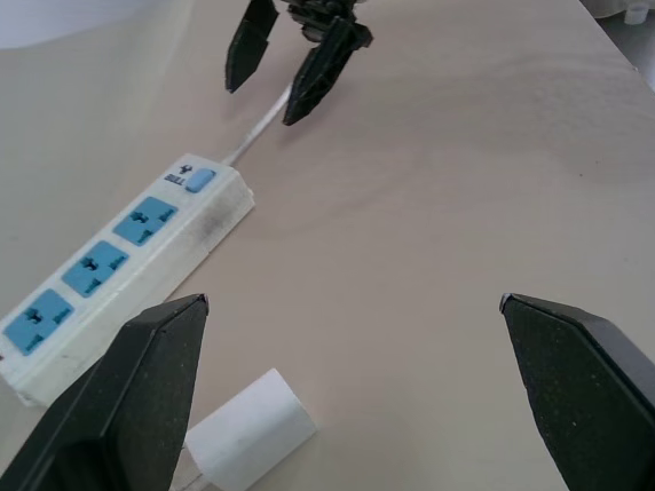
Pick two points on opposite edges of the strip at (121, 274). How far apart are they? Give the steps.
Actual size ≈ 17.2 cm
Edge pixels: (5, 380), (236, 170)
Size in pixels = sqrt((236 - 5)^2 + (380 - 170)^2) = 312 px
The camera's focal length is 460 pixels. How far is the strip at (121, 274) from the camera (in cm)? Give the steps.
Depth = focal length * actual size / size in pixels = 460 * 17.2 / 312 = 25.4 cm
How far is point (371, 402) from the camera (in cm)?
19.8
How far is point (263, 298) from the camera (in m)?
0.252
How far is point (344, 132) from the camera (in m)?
0.326
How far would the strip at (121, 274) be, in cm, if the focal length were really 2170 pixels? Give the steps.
Depth = focal length * actual size / size in pixels = 2170 * 17.2 / 312 = 119.6 cm
